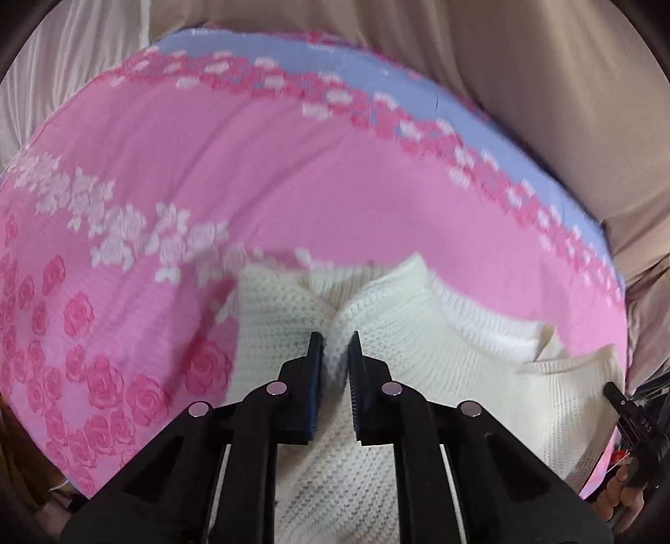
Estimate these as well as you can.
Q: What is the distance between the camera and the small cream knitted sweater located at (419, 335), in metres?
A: It's roughly 0.16 m from the lens.
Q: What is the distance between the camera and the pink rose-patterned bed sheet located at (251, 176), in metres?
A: It's roughly 0.20 m from the lens.
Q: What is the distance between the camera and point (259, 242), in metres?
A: It's roughly 0.18 m from the lens.
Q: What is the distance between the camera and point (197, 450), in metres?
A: It's roughly 0.05 m from the lens.
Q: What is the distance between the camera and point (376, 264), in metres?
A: It's roughly 0.20 m from the lens.
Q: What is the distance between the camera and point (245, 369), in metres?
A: It's roughly 0.13 m from the lens.
